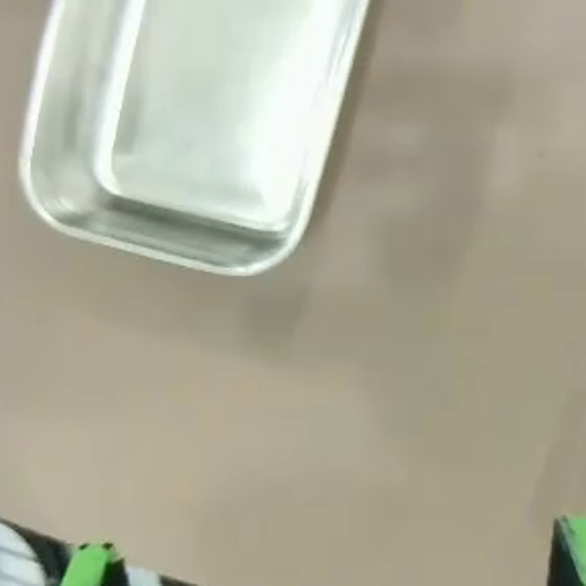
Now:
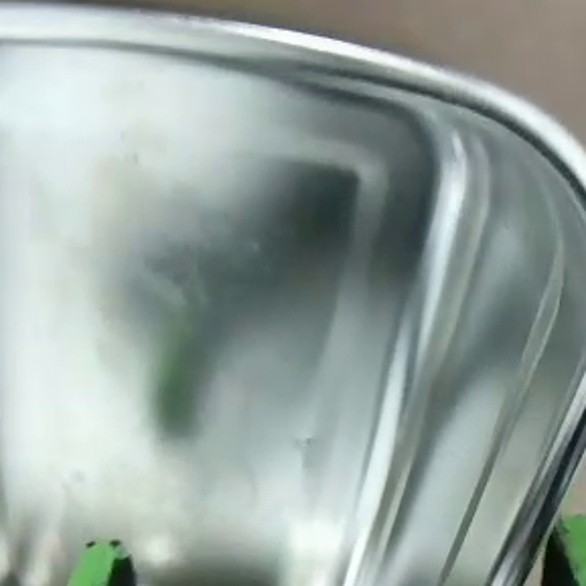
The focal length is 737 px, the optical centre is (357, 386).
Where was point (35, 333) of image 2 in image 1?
out of view
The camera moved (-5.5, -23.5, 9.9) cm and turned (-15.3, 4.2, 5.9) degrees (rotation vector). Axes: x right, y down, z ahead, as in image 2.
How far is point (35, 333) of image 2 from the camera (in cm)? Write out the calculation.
In image 1: out of view, so can't triangulate
Depth: about 13.8 cm
